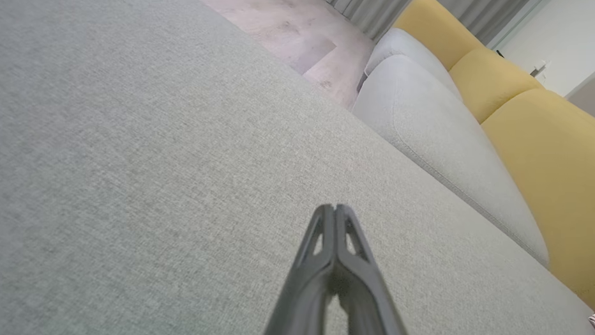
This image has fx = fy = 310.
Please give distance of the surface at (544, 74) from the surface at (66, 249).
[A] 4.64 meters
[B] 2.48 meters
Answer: [B] 2.48 meters
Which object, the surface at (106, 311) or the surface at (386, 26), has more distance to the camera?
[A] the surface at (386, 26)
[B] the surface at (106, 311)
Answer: [A] the surface at (386, 26)
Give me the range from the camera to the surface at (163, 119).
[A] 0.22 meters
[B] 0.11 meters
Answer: [A] 0.22 meters
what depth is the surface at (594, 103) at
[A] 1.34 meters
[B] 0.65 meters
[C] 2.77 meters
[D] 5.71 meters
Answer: [A] 1.34 meters
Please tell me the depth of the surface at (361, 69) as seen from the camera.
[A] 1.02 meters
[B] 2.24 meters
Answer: [B] 2.24 meters
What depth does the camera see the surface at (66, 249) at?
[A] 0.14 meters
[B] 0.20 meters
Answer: [A] 0.14 meters
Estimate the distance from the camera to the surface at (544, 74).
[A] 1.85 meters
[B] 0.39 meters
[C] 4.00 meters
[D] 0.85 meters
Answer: [A] 1.85 meters
